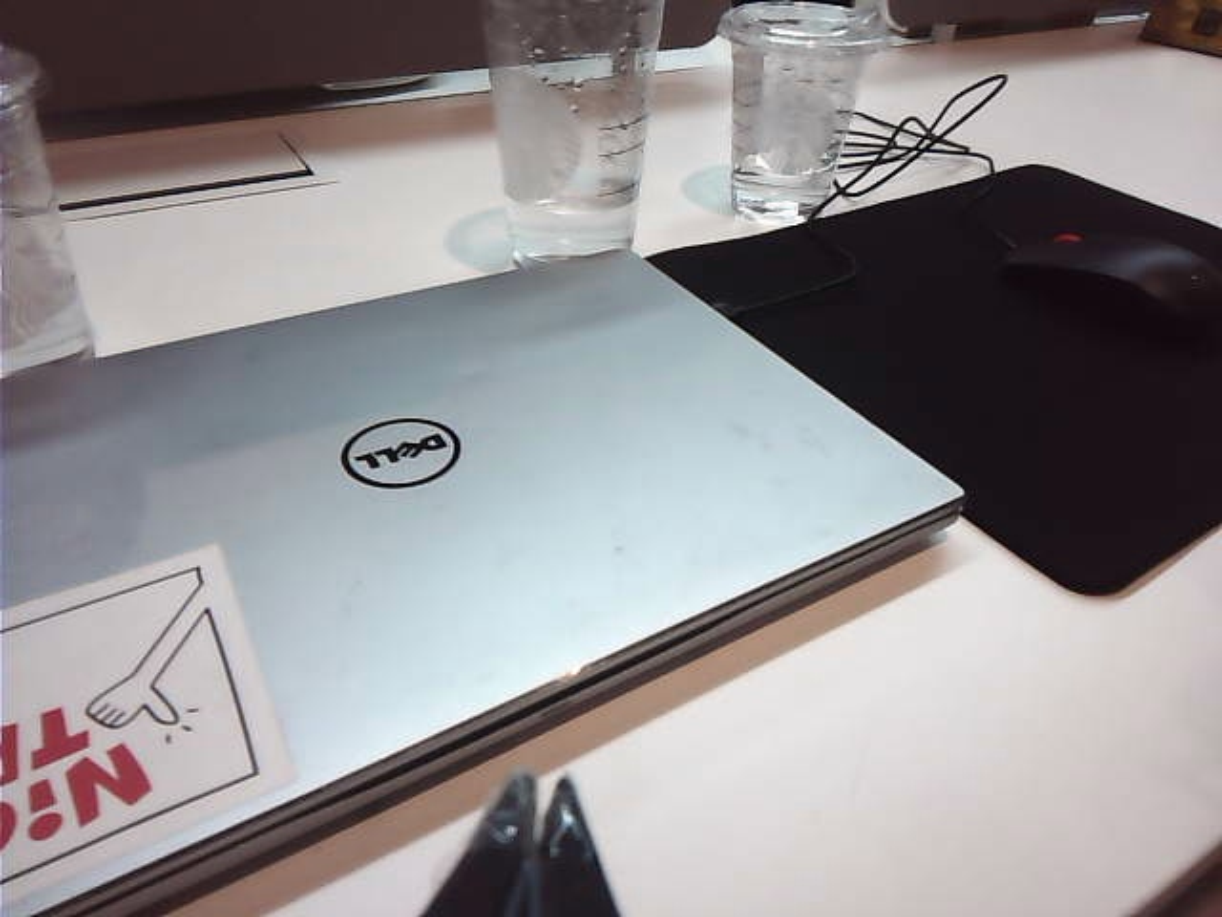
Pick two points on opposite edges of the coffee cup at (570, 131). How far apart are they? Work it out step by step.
Physical span ~ 7.4 cm
Edge pixels: (495, 131), (644, 131)
Span in the image = 644 - 495 = 149 px
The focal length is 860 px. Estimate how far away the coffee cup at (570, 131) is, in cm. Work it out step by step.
Depth = focal length * physical span / span in the image = 860 * 7.4 / 149 = 42.7 cm
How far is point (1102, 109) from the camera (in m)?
0.786
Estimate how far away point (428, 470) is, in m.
0.303
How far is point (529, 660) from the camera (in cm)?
23.8
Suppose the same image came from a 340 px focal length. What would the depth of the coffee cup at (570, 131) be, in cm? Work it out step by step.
Depth = focal length * physical span / span in the image = 340 * 7.4 / 149 = 16.9 cm
